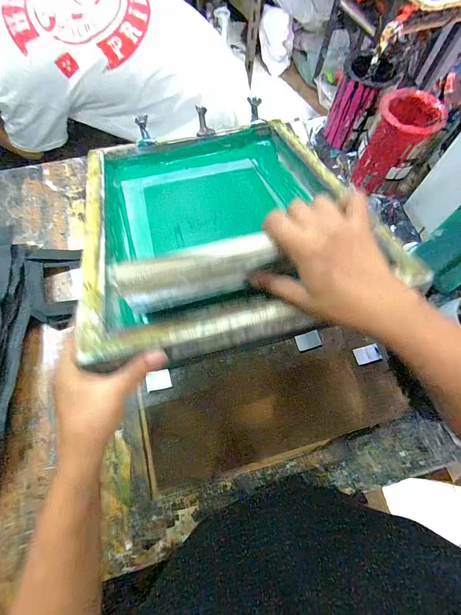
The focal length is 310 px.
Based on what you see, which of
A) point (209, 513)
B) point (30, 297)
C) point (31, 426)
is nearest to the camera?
point (209, 513)

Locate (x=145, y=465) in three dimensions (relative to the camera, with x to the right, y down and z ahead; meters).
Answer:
(-0.124, 0.231, 0.452)

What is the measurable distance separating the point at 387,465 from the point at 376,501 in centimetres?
5.4

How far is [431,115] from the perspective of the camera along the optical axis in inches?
20.41

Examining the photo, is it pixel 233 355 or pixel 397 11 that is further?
pixel 397 11

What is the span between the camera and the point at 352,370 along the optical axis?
510mm

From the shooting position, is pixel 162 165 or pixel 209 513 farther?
pixel 162 165

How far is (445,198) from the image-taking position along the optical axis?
51.9cm

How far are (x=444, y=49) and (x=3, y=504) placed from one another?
7.686 ft

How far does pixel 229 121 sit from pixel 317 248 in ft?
2.17

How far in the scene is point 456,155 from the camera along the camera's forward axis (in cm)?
48.3

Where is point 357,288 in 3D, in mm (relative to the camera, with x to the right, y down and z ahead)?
(109, -17, 266)

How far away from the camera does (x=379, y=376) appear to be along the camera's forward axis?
1.648 feet

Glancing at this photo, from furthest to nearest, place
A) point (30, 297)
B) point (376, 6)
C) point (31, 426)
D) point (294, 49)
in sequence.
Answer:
point (294, 49), point (376, 6), point (30, 297), point (31, 426)

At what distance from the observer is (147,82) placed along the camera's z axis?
661mm

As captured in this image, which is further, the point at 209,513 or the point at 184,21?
the point at 184,21

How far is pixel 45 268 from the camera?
551 millimetres

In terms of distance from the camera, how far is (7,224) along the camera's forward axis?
59.9 cm

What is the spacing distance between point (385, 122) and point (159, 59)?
1.566 ft

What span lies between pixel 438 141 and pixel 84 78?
0.72 metres

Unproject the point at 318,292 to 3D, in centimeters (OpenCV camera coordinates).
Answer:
(8.0, -1.4, 28.1)

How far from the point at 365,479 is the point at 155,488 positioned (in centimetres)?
30.2

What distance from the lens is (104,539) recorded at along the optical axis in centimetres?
41.2
